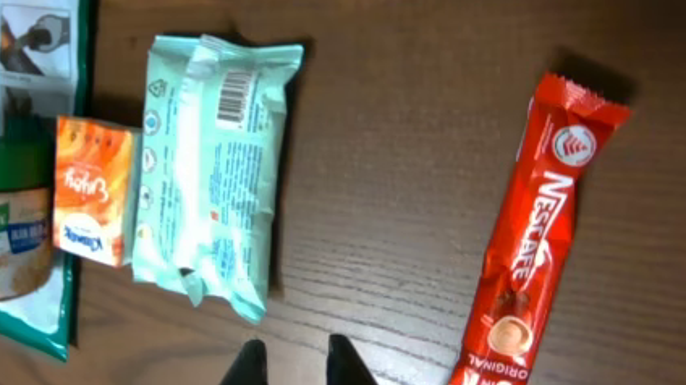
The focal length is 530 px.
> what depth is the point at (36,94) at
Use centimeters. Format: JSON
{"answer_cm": 29.1}
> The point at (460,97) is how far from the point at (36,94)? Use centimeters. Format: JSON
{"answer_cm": 23.8}
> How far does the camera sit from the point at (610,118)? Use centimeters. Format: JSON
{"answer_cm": 20.1}
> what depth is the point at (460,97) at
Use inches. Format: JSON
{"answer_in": 9.0}
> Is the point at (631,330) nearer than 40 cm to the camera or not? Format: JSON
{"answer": true}
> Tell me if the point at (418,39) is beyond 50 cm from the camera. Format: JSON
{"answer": false}
